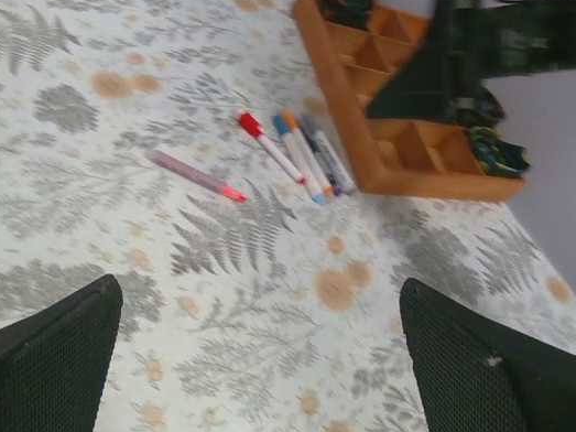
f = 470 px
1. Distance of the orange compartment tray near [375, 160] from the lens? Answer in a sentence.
The orange compartment tray near [375, 160] is at a depth of 55.4cm.
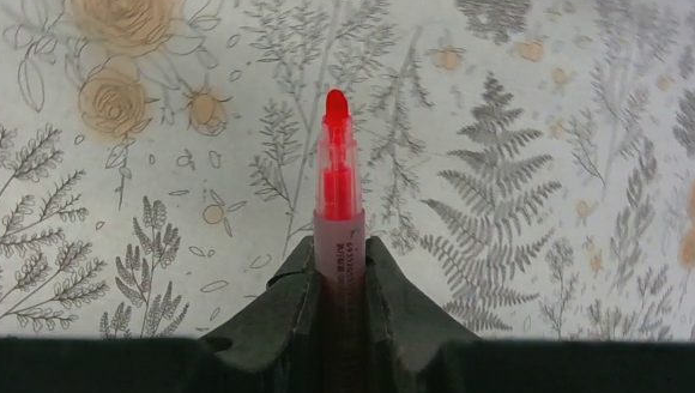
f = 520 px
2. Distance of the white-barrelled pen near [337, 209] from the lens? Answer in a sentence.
The white-barrelled pen near [337, 209] is at a depth of 10.5cm.
